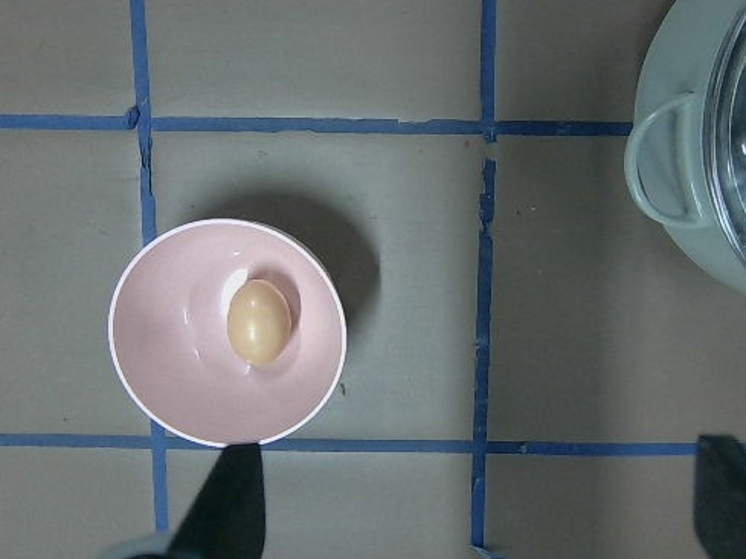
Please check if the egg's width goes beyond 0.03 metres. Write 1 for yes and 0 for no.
1

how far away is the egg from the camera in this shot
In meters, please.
0.472

